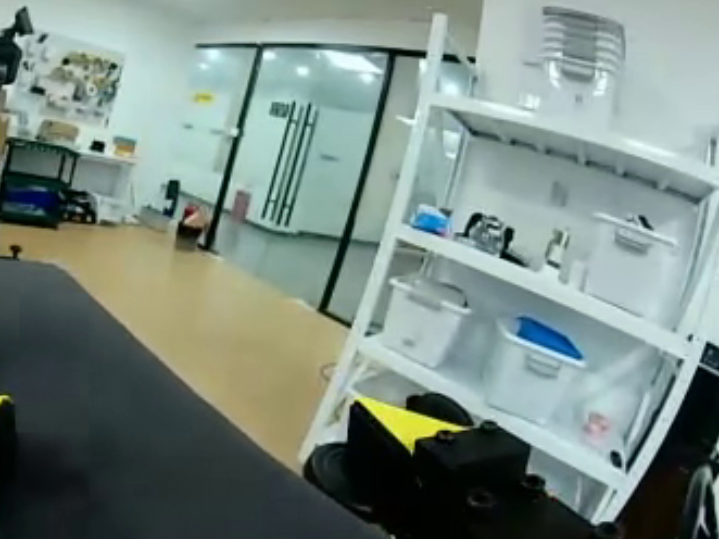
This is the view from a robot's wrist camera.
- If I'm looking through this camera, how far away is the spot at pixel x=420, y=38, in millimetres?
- Depth: 3164 mm.
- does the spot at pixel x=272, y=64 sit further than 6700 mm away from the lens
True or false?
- false
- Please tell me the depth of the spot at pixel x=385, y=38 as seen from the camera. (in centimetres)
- Its depth is about 330.8 cm.
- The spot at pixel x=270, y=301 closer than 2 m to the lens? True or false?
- false
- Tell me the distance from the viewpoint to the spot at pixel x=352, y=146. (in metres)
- 3.569 m, roughly.
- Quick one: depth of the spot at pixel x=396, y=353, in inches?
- That's 61.4 in.
